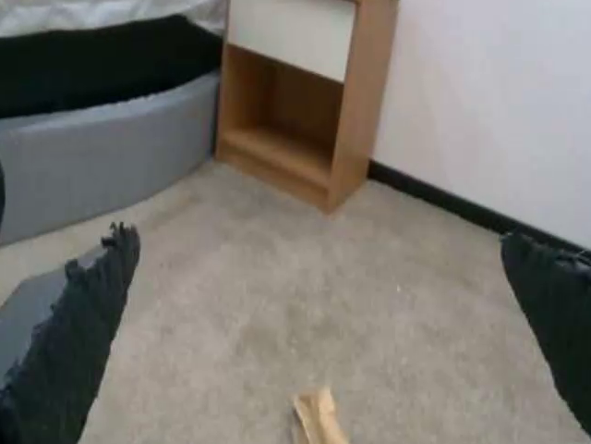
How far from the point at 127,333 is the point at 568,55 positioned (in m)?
1.183

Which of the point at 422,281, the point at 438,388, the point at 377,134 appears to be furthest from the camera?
the point at 377,134

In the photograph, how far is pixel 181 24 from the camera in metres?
1.193

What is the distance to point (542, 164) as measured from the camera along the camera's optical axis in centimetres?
126.7

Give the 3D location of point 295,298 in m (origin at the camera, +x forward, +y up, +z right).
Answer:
(0.929, -0.119, 0.000)

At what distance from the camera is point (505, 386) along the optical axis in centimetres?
83.7

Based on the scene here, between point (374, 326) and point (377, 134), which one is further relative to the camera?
point (377, 134)

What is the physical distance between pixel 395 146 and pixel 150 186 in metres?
0.768

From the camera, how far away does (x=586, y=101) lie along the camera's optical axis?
118.8 centimetres

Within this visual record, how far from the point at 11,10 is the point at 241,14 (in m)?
0.595

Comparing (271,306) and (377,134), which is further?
(377,134)

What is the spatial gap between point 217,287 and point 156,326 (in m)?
0.155

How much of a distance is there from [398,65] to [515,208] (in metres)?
0.473

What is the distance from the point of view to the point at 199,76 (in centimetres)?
130.4

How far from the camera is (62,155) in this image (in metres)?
0.916

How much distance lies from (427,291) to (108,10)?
33.12 inches

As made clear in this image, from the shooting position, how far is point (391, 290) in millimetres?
1012

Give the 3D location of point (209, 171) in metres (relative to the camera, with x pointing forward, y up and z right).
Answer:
(1.321, 0.110, -0.254)

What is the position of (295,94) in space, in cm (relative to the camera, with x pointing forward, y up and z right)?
(153.9, 32.2, -0.3)

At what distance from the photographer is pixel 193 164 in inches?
50.39

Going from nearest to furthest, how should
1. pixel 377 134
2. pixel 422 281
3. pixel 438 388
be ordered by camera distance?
pixel 438 388 < pixel 422 281 < pixel 377 134

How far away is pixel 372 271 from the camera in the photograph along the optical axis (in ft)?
3.497

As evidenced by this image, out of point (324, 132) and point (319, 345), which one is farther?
point (324, 132)
